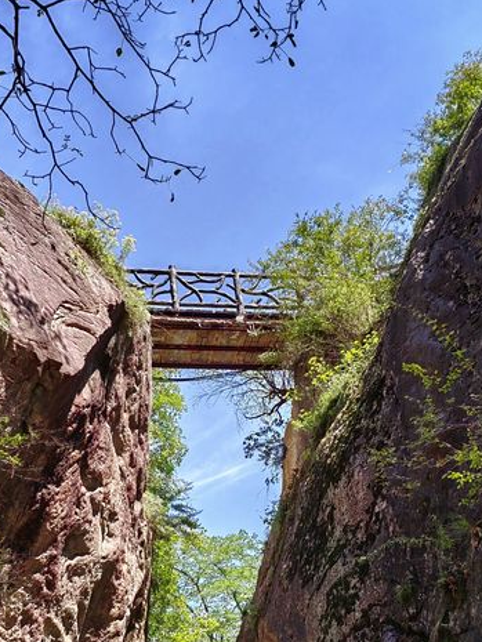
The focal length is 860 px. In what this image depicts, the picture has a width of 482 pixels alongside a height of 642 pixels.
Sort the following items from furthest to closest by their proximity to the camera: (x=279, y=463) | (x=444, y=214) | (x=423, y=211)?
(x=279, y=463) → (x=423, y=211) → (x=444, y=214)

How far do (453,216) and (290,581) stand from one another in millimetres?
4102

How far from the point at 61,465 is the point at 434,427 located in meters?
3.95

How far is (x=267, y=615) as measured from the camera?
30.1 feet

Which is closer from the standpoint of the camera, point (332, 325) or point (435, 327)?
point (435, 327)

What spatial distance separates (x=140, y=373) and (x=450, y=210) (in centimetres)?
477

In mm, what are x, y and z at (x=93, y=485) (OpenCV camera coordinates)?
(-1666, 1852, 9492)

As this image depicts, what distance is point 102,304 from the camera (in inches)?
406

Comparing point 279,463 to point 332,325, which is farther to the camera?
point 279,463

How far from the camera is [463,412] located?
7.09m

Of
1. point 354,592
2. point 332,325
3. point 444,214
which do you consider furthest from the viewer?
point 332,325

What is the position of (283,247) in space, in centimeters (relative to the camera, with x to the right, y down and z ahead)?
(72, -123, 1494)

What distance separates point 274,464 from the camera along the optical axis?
15.6 m

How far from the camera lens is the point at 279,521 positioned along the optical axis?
1032cm

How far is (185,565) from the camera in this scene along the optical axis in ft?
53.5

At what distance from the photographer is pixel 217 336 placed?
1512 cm

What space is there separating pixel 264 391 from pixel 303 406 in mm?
2605

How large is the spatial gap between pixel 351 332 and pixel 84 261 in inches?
170

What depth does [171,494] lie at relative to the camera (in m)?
17.7

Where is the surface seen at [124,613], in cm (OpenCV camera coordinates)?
(-138, 349, 991)

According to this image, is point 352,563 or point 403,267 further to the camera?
point 403,267

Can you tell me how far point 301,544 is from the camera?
8.99 metres

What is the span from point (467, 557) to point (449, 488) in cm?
77
